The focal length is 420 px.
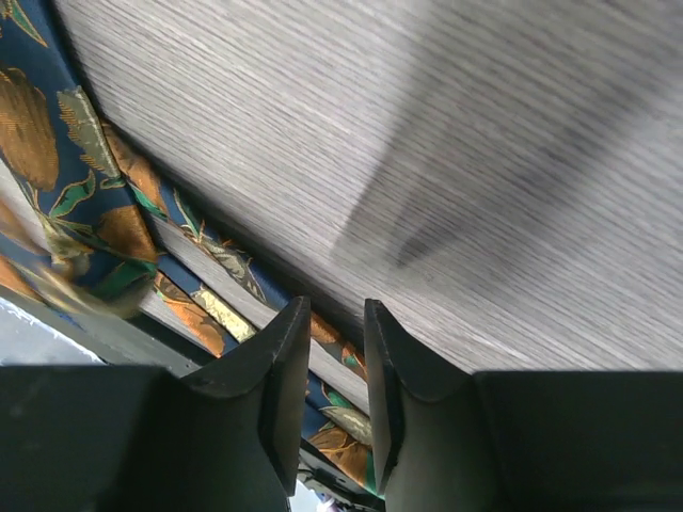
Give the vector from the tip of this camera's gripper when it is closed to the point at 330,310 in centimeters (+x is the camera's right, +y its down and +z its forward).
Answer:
(-0.3, 0.6, 3.5)

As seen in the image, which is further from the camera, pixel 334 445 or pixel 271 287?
pixel 334 445

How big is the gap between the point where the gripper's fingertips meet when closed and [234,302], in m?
0.09

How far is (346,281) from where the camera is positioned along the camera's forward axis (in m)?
0.17

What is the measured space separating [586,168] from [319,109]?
0.234 ft

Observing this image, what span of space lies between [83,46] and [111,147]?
3.5 cm

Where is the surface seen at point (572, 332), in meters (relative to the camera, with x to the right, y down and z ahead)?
(0.076, 0.025, 0.137)

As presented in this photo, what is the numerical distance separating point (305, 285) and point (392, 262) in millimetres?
46

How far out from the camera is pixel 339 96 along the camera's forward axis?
0.11 m

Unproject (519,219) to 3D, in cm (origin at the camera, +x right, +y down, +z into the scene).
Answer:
(4.9, -1.0, 11.7)

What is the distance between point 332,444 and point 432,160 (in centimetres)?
19.1

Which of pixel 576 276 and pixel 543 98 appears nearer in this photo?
pixel 543 98

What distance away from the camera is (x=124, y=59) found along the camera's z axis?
0.14 m

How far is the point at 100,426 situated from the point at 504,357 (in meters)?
0.15

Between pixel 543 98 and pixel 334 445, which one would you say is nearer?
pixel 543 98

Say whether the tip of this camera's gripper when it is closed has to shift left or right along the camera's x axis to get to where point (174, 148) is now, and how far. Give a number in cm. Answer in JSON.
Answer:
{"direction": "left", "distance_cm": 6.0}

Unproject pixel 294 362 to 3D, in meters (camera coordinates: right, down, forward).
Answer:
(-0.011, 0.025, 0.097)

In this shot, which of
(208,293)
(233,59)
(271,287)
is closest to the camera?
(233,59)

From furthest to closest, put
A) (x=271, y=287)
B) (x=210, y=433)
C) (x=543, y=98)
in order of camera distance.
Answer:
(x=271, y=287)
(x=543, y=98)
(x=210, y=433)

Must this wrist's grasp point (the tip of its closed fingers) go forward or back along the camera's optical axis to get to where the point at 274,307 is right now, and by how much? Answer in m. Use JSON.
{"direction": "forward", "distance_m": 0.029}

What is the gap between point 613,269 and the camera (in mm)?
115

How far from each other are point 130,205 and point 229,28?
0.321ft

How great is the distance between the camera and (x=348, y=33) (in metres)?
0.10

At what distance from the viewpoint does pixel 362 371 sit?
0.19 meters

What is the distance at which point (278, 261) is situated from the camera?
17.6cm

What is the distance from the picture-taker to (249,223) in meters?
0.17

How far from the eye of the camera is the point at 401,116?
0.363ft
